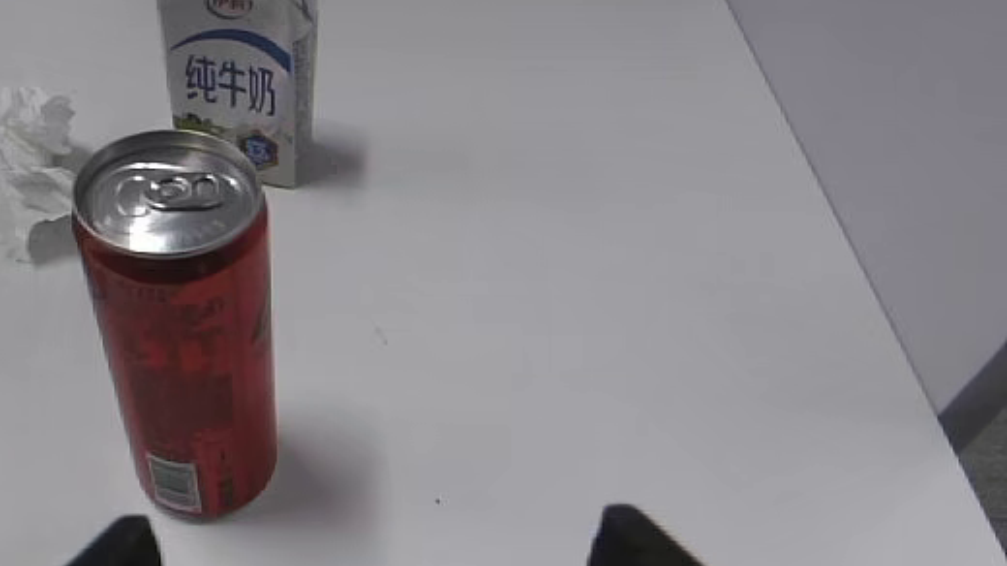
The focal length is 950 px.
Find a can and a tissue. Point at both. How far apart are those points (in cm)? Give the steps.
Can: at (169, 204), depth: about 25.6 cm
Tissue: at (31, 123), depth: about 44.9 cm
Difference in the image plane: about 13.3 cm
Depth difference = 44.9 - 25.6 = 19.3 cm
Straight-line distance = sqrt(difference in the image plane^2 + depth difference^2) = sqrt(13.3^2 + 19.3^2) = 23.4 cm
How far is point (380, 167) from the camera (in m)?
0.49
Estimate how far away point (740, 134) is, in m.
0.52
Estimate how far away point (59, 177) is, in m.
0.42
